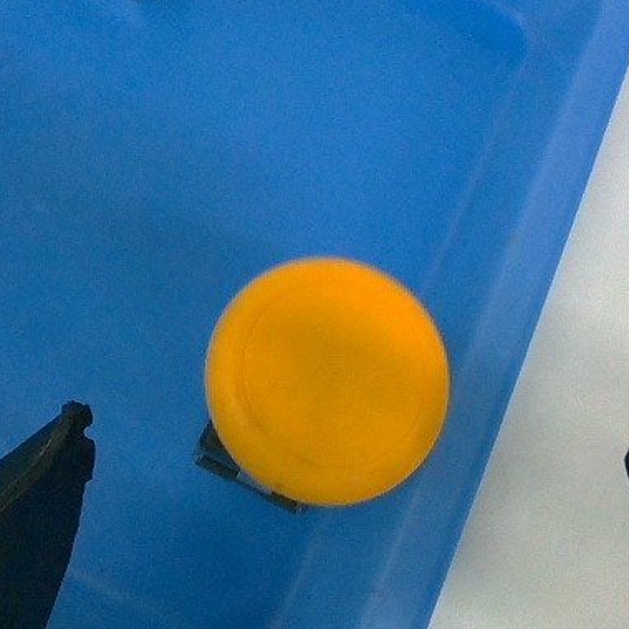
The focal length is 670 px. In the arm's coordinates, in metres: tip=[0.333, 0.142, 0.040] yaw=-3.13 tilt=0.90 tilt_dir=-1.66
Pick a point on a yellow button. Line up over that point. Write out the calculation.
Yellow button: pixel (326, 379)
Spot straight below the gripper: (361, 437)
Error right in the picture ≈ -0.005 m
Error up in the picture ≈ 0.008 m
Picture right, in the arm's axes = (cos(yaw), sin(yaw)) = (cos(-3.13), sin(-3.13)) = (-1.000, -0.012)
Picture up, in the arm's axes = (-sin(yaw), cos(yaw)) = (0.012, -1.000)
Move = error right × picture right + error up × picture up = -0.005 × (-1.000, -0.012) + 0.008 × (0.012, -1.000) = (0.005, -0.008) m
New position = tip + move = (0.333, 0.142) + (0.005, -0.008) = (0.338, 0.134) m
Distance to move = √(0.005² + (-0.008)²) = 0.009 m
Already lined up (within 0.02 m)? 0.009 < 0.02, so yes
